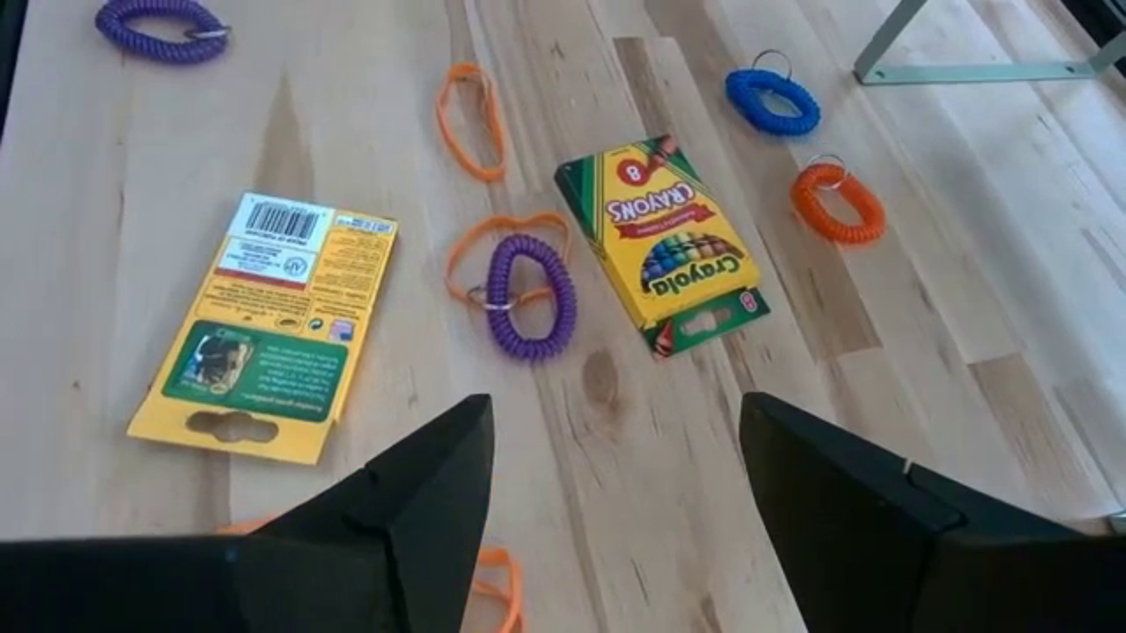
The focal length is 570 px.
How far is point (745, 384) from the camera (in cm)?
27.3
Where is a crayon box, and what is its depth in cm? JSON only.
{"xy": [678, 264], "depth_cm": 28.2}
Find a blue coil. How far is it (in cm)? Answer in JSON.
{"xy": [748, 81], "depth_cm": 35.3}
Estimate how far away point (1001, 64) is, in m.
0.42
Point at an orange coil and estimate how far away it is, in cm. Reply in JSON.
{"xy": [822, 176], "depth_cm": 33.0}
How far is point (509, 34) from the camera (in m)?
0.34
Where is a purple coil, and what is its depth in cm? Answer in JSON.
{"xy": [518, 245], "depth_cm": 26.3}
